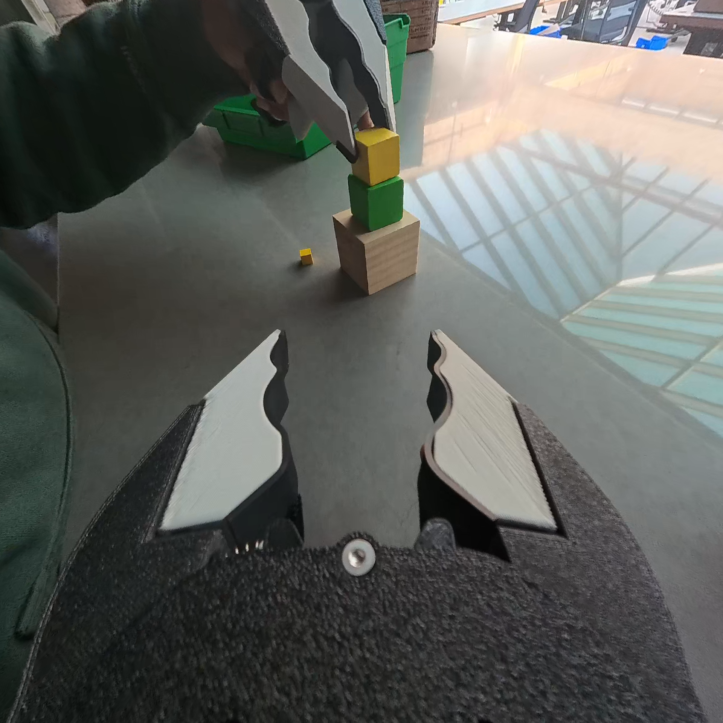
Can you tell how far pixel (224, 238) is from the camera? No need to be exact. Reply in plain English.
Pixel (224, 238) lies at roughly 33 cm from the camera.
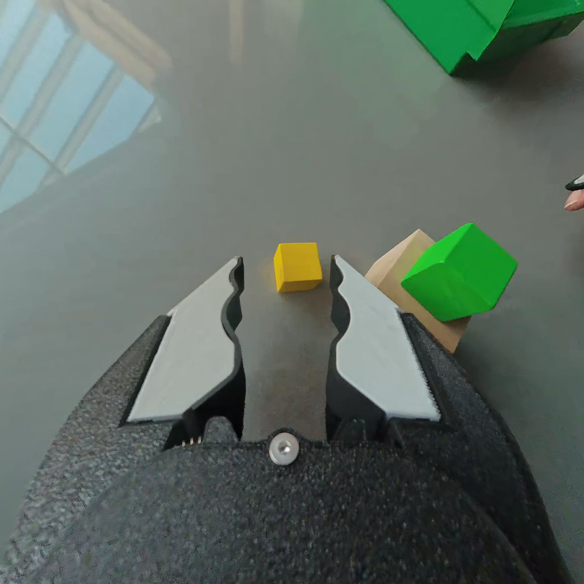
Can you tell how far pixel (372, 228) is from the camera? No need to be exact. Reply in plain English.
Pixel (372, 228) lies at roughly 21 cm from the camera.
